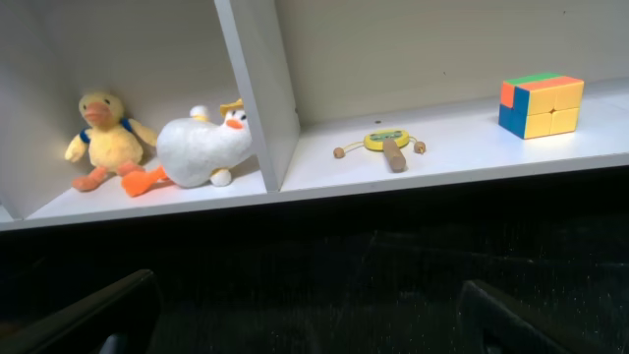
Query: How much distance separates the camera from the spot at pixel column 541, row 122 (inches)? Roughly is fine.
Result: Approx. 12 in
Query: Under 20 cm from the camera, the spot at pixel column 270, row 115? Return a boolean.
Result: False
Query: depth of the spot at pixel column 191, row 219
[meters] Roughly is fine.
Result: Approx. 0.49 m
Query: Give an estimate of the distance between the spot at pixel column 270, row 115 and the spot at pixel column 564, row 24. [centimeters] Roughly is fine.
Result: Approx. 38 cm
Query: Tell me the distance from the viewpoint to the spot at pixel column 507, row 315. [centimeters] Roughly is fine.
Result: Approx. 8 cm
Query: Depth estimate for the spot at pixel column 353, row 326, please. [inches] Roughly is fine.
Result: Approx. 11 in
